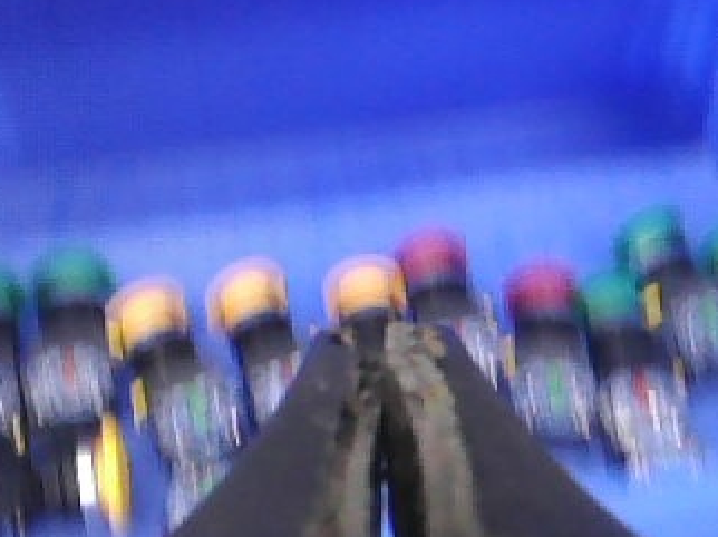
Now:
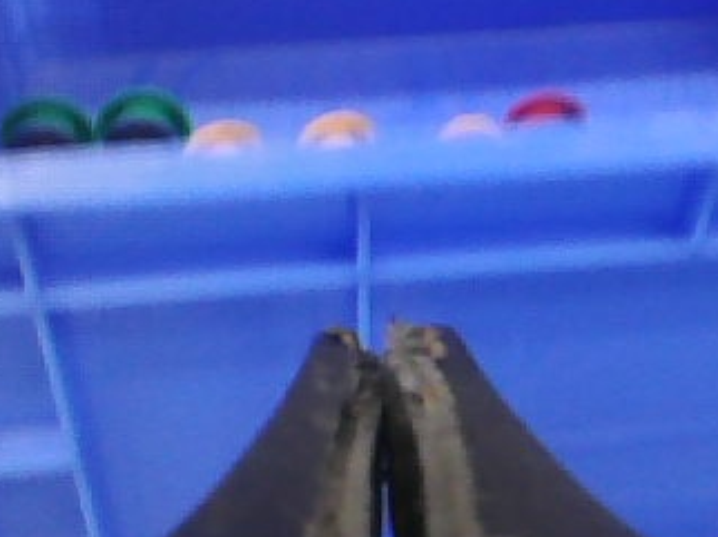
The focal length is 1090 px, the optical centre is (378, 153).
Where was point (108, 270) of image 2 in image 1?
out of view
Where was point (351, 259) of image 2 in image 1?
out of view
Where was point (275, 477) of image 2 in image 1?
on the gripper
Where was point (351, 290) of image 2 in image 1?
out of view
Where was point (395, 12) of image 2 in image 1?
[296, 120]
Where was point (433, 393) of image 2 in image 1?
on the gripper
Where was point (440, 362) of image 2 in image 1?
on the gripper
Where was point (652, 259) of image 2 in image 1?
out of view
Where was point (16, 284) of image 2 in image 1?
out of view
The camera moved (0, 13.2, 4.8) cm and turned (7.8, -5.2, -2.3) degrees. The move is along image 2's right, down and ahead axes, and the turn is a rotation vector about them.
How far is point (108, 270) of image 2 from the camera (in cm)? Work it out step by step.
Same point in image 1: out of view, so can't triangulate
Depth by eye ≈ 21.5 cm
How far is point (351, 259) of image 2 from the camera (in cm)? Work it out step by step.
Same point in image 1: out of view, so can't triangulate
Depth by eye ≈ 21.9 cm
